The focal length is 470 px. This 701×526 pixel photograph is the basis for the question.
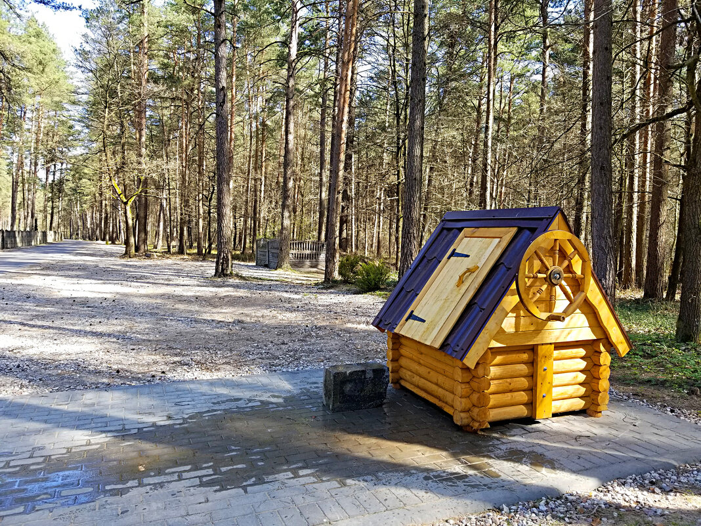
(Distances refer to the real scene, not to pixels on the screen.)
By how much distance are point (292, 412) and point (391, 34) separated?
1921 centimetres

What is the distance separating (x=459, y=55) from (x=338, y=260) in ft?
33.4

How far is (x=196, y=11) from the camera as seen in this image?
23391 mm

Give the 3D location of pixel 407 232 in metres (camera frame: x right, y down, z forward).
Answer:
(1.54, -0.83, 12.66)

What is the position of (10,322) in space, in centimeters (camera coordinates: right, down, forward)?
(-700, 121, 970)

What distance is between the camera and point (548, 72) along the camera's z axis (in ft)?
67.0

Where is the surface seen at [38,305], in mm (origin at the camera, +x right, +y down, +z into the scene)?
(-7767, 1045, 11742)

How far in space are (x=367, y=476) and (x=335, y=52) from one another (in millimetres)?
21071

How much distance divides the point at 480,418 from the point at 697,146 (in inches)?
268

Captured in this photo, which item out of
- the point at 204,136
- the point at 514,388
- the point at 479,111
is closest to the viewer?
the point at 514,388

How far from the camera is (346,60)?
57.2 feet

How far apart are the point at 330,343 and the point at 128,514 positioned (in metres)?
5.69

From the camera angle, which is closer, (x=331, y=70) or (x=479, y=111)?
(x=479, y=111)

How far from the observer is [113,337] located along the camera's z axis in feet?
28.7

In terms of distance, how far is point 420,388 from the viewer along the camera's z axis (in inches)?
211

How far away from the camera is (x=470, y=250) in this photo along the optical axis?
5.21 m

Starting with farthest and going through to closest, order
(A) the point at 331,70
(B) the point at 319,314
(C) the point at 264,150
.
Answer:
(C) the point at 264,150
(A) the point at 331,70
(B) the point at 319,314

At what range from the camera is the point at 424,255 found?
6012 mm

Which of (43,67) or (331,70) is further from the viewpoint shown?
(43,67)

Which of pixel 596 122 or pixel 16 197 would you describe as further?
pixel 16 197

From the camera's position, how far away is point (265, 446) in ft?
13.8

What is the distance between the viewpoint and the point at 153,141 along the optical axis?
39.1m

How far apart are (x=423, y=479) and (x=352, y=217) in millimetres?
28133
